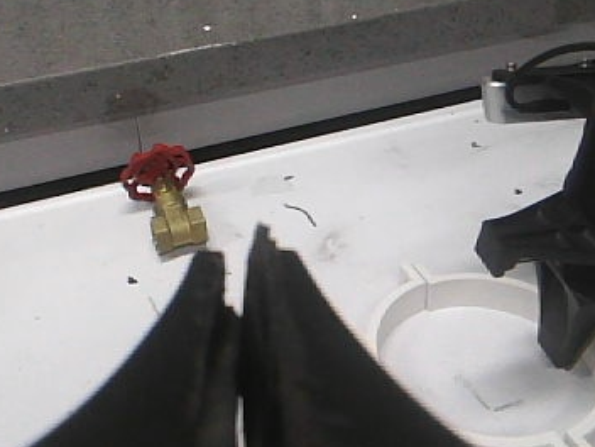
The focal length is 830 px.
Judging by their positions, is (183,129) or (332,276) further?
(183,129)

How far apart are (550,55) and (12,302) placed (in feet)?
1.13

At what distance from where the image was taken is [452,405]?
0.44 metres

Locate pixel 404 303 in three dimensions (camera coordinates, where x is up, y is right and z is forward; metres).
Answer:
(-0.045, 0.060, 0.485)

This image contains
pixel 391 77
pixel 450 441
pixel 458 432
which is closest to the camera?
pixel 450 441

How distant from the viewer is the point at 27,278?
0.53 m

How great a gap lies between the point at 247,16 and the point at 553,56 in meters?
0.26

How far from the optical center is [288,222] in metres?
0.57

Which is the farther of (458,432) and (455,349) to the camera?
(455,349)

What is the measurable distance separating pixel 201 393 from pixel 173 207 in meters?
0.47

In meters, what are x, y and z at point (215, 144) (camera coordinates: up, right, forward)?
(0.061, -0.064, 0.638)

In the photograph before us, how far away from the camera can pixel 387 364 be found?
18.34 inches

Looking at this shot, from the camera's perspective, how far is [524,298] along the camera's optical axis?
1.598ft

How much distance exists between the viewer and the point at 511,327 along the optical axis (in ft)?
1.60

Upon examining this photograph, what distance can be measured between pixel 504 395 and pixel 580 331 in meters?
0.06

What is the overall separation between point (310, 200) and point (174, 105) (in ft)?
0.40

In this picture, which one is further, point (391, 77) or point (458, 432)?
point (391, 77)

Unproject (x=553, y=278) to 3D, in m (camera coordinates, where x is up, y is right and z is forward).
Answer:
(-0.026, 0.124, 0.420)

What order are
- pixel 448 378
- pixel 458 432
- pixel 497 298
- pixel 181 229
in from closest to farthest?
1. pixel 458 432
2. pixel 448 378
3. pixel 497 298
4. pixel 181 229

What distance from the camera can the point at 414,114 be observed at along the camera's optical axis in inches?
26.82

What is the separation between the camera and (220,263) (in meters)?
0.12

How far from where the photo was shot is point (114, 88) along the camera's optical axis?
0.57m

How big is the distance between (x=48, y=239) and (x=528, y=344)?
31.1cm
